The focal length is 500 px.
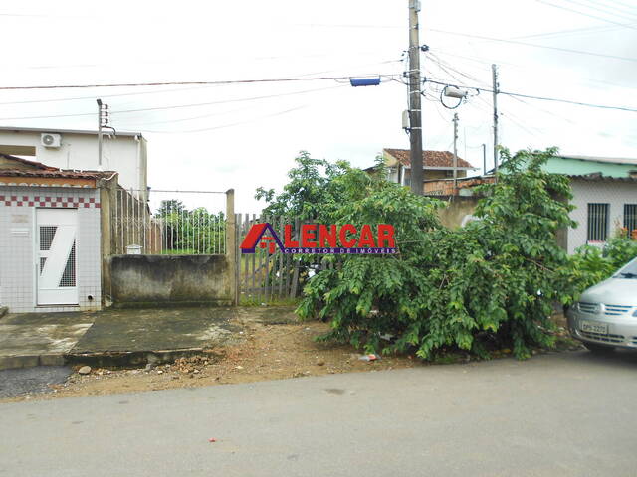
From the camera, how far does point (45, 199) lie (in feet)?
29.9

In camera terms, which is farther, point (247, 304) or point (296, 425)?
point (247, 304)

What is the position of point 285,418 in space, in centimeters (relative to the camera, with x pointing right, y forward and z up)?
(-30, 458, -165)

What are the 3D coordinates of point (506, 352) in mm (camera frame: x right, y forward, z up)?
(2668, 7137, -1621)

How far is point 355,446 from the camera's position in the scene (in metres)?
3.93

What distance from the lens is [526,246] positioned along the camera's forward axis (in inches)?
266

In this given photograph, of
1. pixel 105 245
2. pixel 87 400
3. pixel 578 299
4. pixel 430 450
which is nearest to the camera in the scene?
pixel 430 450

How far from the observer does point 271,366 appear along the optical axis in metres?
6.59

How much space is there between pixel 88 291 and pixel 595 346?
27.7ft

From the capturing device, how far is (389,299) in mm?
7012

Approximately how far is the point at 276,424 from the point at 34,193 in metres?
7.07

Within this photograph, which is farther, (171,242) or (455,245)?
(171,242)

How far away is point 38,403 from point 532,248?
20.2 feet

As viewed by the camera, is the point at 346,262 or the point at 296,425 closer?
the point at 296,425

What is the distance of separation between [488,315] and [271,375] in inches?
113

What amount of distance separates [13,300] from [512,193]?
8.66 metres

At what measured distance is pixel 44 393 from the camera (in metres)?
5.60

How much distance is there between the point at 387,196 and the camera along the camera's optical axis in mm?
6770

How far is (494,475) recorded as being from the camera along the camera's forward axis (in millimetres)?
3447

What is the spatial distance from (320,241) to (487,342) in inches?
147

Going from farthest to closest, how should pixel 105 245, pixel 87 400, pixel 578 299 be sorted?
pixel 105 245, pixel 578 299, pixel 87 400

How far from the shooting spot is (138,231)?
9984 millimetres

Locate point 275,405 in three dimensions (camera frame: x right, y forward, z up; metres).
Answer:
(-0.43, 4.95, -1.66)
